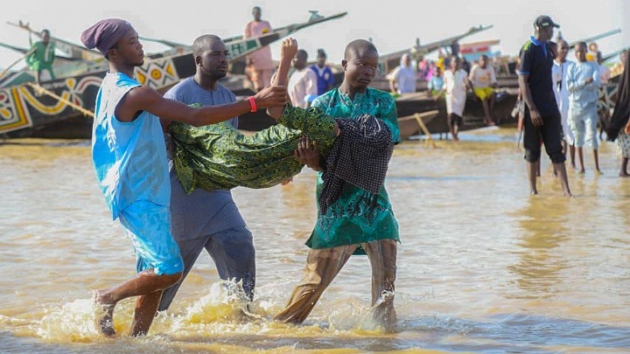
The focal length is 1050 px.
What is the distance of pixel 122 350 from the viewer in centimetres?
469

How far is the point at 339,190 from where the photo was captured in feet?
16.0

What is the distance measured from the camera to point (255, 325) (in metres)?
5.23

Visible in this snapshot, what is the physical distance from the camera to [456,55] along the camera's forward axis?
28.9 m

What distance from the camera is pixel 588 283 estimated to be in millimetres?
6363

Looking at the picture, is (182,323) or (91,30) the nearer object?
(91,30)

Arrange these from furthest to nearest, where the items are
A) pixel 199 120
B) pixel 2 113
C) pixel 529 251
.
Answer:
pixel 2 113 → pixel 529 251 → pixel 199 120

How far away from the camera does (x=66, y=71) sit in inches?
881

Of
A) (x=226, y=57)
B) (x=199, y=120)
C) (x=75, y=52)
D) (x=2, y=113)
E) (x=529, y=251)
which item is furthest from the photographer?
(x=75, y=52)

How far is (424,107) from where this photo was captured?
21078mm

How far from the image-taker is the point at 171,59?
19.5 metres

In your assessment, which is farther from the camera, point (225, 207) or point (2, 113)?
point (2, 113)

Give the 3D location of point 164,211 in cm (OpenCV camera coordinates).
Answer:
(-65, 15, 452)

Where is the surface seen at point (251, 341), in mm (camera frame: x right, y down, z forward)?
(-300, 778, 4965)

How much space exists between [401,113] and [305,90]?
17.6 ft

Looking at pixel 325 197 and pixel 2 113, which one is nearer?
pixel 325 197

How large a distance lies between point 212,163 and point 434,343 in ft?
4.44

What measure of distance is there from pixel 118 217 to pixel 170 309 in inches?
53.0

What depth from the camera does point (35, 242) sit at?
7980mm

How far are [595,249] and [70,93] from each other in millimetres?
13777

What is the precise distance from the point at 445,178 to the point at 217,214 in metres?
8.34

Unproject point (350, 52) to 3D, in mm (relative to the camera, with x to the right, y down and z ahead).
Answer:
(168, -593, 4980)

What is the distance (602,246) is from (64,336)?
4289 mm
